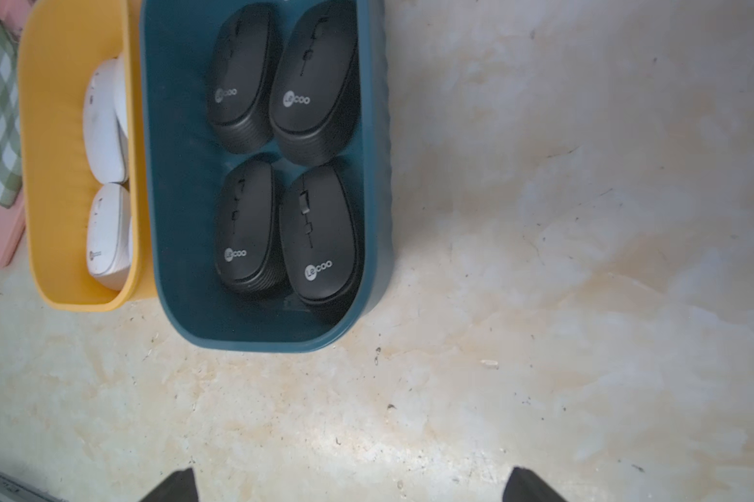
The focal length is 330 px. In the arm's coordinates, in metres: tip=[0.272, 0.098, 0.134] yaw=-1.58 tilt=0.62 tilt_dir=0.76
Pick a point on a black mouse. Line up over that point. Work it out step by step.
Black mouse: at (316, 83)
Spot straight below the gripper: (441, 371)
Error right in the image ≈ -0.065 m
Error up in the image ≈ 0.158 m
Image right, in the arm's axes = (cos(yaw), sin(yaw)) = (cos(-1.58), sin(-1.58)) = (-0.009, -1.000)
Image up, in the arm's axes = (-sin(yaw), cos(yaw)) = (1.000, -0.009)
Move = error right × image right + error up × image up = -0.065 × (-0.009, -1.000) + 0.158 × (1.000, -0.009) = (0.159, 0.064) m
Goal = tip + move = (0.272, 0.098) + (0.159, 0.064) = (0.431, 0.162) m
Distance to move = √(0.159² + 0.064²) = 0.171 m
Lined up before the move (within 0.02 m)? 0.171 ≥ 0.02, so no
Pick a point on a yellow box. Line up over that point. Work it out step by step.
Yellow box: at (84, 21)
Spot straight below the gripper: (441, 371)
Error right in the image ≈ -0.293 m
Error up in the image ≈ 0.255 m
Image right, in the arm's axes = (cos(yaw), sin(yaw)) = (cos(-1.58), sin(-1.58)) = (-0.009, -1.000)
Image up, in the arm's axes = (-sin(yaw), cos(yaw)) = (1.000, -0.009)
Move = error right × image right + error up × image up = -0.293 × (-0.009, -1.000) + 0.255 × (1.000, -0.009) = (0.258, 0.291) m
Goal = tip + move = (0.272, 0.098) + (0.258, 0.291) = (0.530, 0.389) m
Distance to move = √(0.258² + 0.291²) = 0.389 m
Lined up before the move (within 0.02 m)? 0.389 ≥ 0.02, so no
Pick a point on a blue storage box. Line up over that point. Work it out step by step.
Blue storage box: at (184, 13)
Spot straight below the gripper: (441, 371)
Error right in the image ≈ -0.171 m
Error up in the image ≈ 0.225 m
Image right, in the arm's axes = (cos(yaw), sin(yaw)) = (cos(-1.58), sin(-1.58)) = (-0.009, -1.000)
Image up, in the arm's axes = (-sin(yaw), cos(yaw)) = (1.000, -0.009)
Move = error right × image right + error up × image up = -0.171 × (-0.009, -1.000) + 0.225 × (1.000, -0.009) = (0.227, 0.169) m
Goal = tip + move = (0.272, 0.098) + (0.227, 0.169) = (0.499, 0.267) m
Distance to move = √(0.227² + 0.169²) = 0.283 m
Lined up before the move (within 0.02 m)? 0.283 ≥ 0.02, so no
